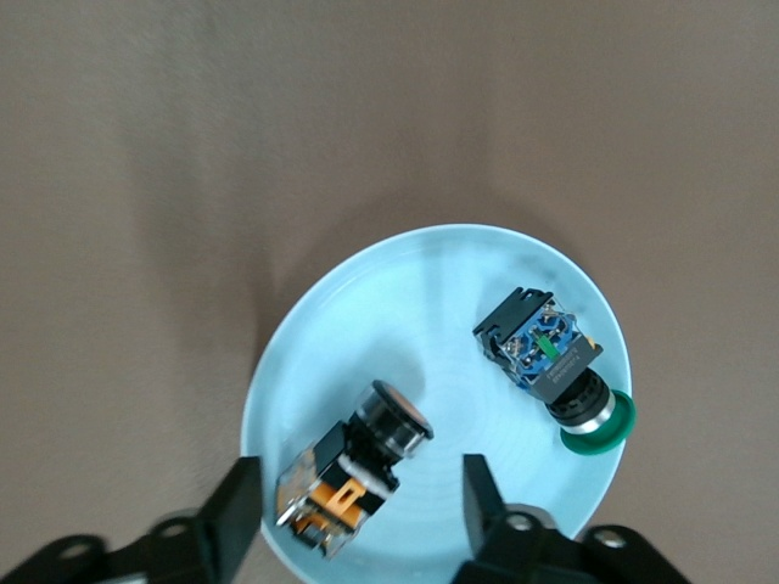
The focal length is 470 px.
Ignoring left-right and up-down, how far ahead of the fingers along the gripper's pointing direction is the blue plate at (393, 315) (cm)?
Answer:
about 5.4 cm
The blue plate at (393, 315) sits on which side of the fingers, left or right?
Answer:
right
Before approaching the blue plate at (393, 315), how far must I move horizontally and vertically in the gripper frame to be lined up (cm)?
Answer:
1.0 cm right / 4.9 cm up
